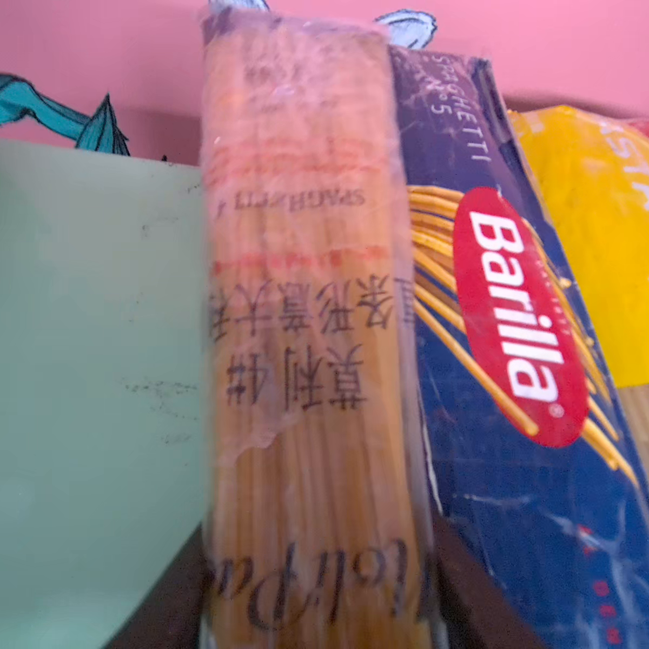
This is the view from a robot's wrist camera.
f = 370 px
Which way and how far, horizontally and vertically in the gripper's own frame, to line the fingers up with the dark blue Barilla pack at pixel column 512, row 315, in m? Go 0.06m right and 0.04m up.
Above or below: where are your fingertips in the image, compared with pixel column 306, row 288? The fingertips appear below pixel column 306, row 288 in the image.
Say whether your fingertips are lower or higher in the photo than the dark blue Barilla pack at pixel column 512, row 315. The fingertips are lower in the photo.
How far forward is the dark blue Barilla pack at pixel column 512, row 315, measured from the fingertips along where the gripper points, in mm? Around 37mm to go.
